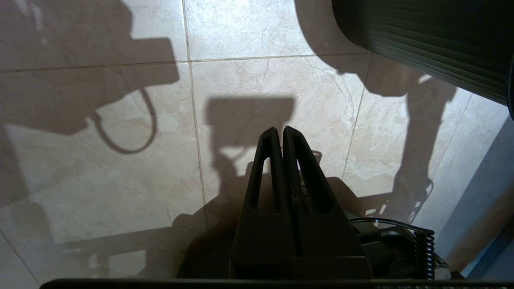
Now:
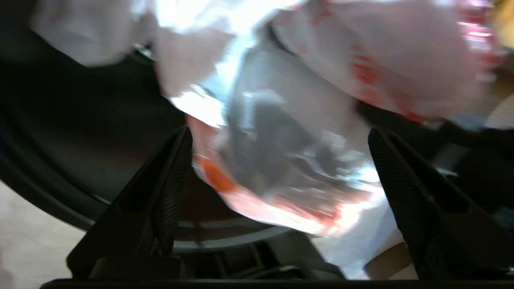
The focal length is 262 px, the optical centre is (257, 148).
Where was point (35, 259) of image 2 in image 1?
[91, 190]
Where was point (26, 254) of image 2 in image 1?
[85, 179]
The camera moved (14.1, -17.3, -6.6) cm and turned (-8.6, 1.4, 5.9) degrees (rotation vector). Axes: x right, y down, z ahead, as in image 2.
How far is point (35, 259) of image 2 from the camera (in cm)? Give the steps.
Match in image 1: (91, 190)
Lens distortion: small
Without the rotation = (91, 190) rotated by (8.6, -1.4, -5.9) degrees = (88, 168)
Disparity in y = 168 - 259 = -91 px
Pixels from centre = 168 - 148 = 20 px
Depth = (focal length * move down - pixels from centre * move ahead) / disparity = (262 * (-17.3) - 20 * (-6.6)) / (-91) = (-4532.6 - (-132)) / (-91) = -4400.6 / (-91) = 48.4 cm
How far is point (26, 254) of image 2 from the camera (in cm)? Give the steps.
Match in image 1: (85, 179)
Lens distortion: small
Without the rotation = (85, 179) rotated by (8.6, -1.4, -5.9) degrees = (80, 158)
Disparity in y = 158 - 254 = -96 px
Pixels from centre = 158 - 148 = 10 px
Depth = (focal length * move down - pixels from centre * move ahead) / disparity = (262 * (-17.3) - 10 * (-6.6)) / (-96) = (-4532.6 - (-66)) / (-96) = -4466.6 / (-96) = 46.5 cm
